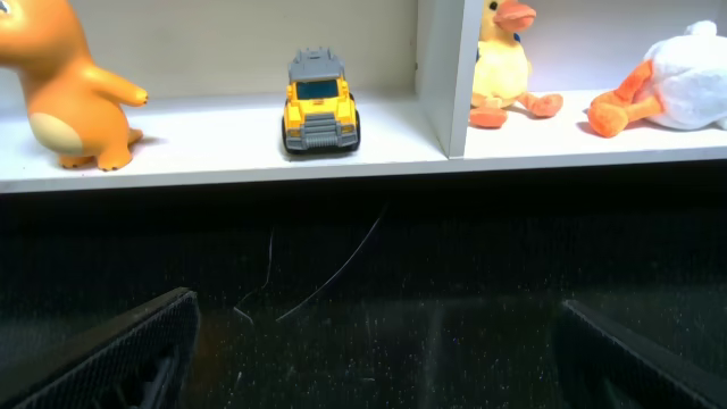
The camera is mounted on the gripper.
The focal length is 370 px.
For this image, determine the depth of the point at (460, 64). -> 0.246m
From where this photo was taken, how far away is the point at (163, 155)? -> 0.316m
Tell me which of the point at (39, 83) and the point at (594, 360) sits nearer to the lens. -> the point at (594, 360)
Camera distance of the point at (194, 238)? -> 0.376m
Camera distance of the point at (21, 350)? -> 0.272m
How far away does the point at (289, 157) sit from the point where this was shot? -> 0.304m
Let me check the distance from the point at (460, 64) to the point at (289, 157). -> 0.149m
